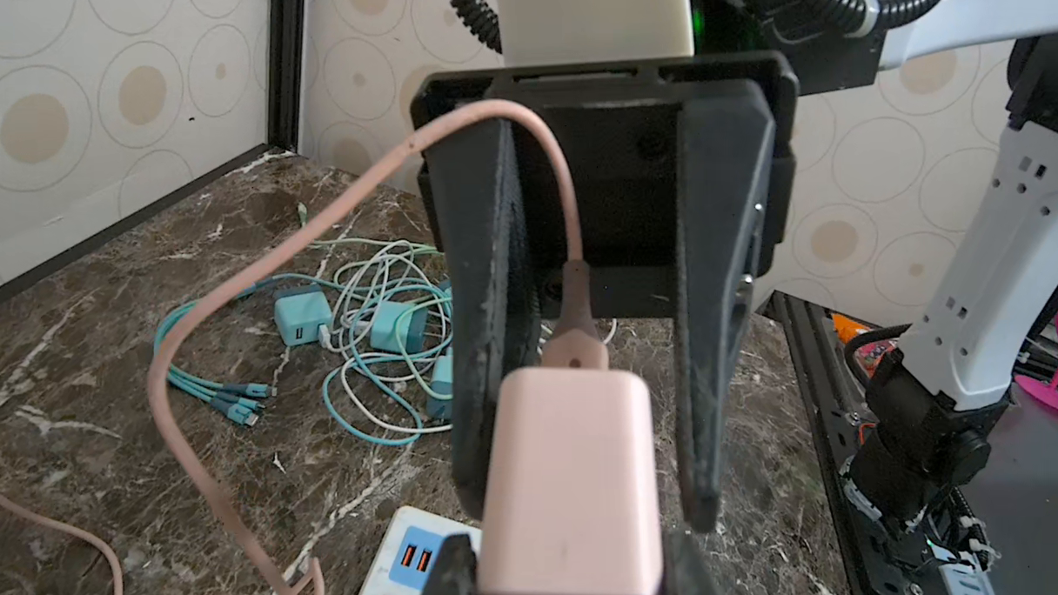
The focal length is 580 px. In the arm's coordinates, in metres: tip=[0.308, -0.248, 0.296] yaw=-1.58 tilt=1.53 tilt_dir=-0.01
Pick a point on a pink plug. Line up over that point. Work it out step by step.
Pink plug: pixel (568, 522)
Spot straight below the gripper: (565, 560)
Error right in the picture ~ -0.004 m
Error up in the picture ~ -0.007 m, after correcting for the viewing angle (in raw pixels, the point is above the landing spot)
Picture right, in the arm's axes = (cos(yaw), sin(yaw)) = (cos(-1.58), sin(-1.58)) = (-0.009, -1.000)
Picture up, in the arm's axes = (-sin(yaw), cos(yaw)) = (1.000, -0.009)
Move = error right * picture right + error up * picture up = -0.004 * (-0.009, -1.000) + (-0.007) * (1.000, -0.009) = (-0.007, 0.004) m
Target = tip + move = (0.308, -0.248) + (-0.007, 0.004) = (0.301, -0.244) m
Distance to move = sqrt((-0.007)**2 + 0.004**2) = 0.008 m
Lined up already (within 0.02 m)? 0.008 < 0.02, so yes
